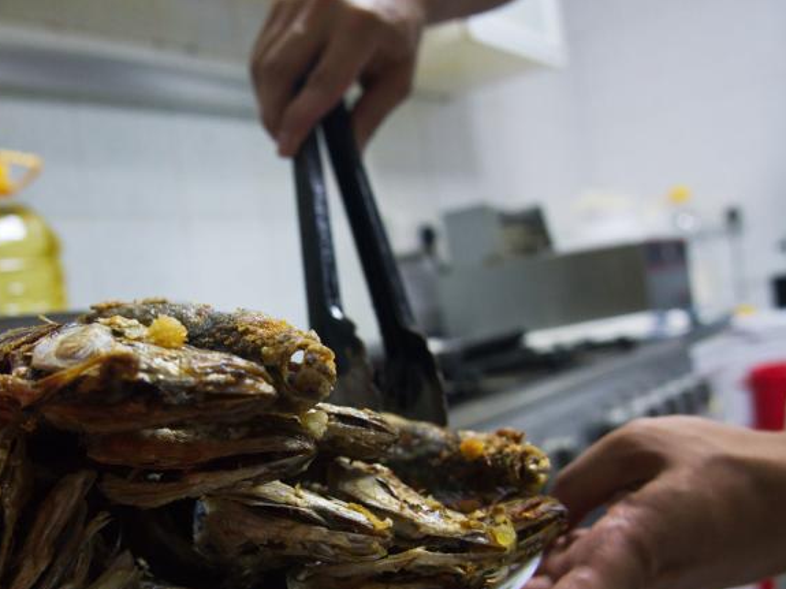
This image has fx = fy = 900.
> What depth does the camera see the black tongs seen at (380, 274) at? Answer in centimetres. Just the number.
55.3
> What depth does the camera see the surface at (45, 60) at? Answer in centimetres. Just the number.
109.6
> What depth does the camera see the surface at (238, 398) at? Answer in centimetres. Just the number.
32.8
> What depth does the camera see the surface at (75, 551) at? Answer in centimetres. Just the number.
34.4
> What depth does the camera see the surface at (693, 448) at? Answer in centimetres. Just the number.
50.2
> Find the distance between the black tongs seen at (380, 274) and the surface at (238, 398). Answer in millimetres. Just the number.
247
